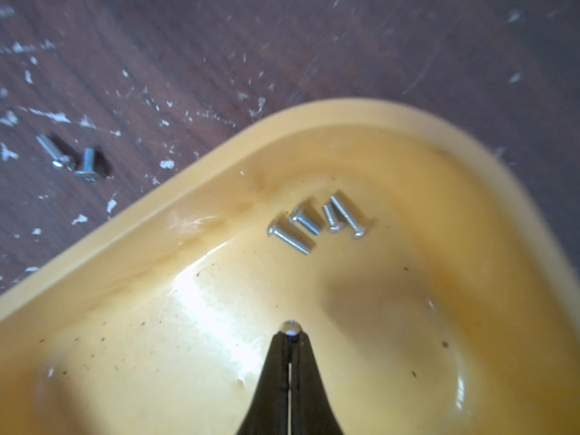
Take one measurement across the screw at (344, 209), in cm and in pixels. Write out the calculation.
Real span: about 2.3 cm
Edge pixels: (334, 194), (362, 235)
Span in the image = sqrt((362 - 334)^2 + (235 - 194)^2) = 50 px
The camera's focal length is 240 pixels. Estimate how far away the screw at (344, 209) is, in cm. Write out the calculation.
Distance from the camera = focal length * real span / span in the image = 240 * 2.3 / 50 = 11.0 cm
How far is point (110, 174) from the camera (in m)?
0.13
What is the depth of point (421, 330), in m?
0.12
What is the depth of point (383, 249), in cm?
12.1
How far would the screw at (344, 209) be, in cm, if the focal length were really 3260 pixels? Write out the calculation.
Distance from the camera = focal length * real span / span in the image = 3260 * 2.3 / 50 = 150.0 cm
